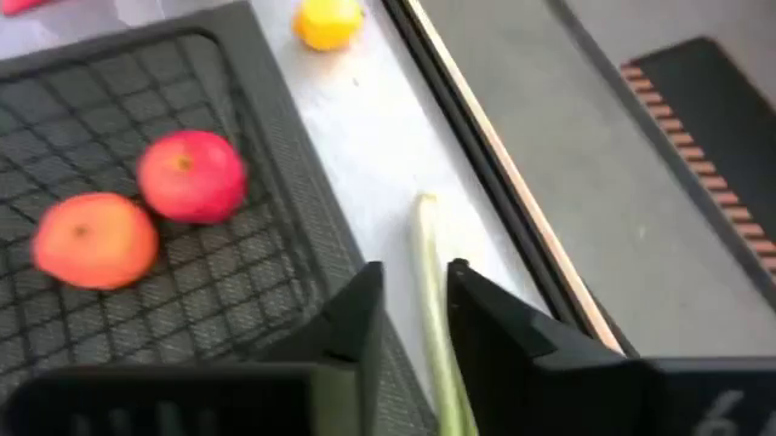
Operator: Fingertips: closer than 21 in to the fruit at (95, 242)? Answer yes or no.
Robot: yes
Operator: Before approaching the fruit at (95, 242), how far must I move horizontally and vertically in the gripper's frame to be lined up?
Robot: left by 8.5 in, down by 2.3 in
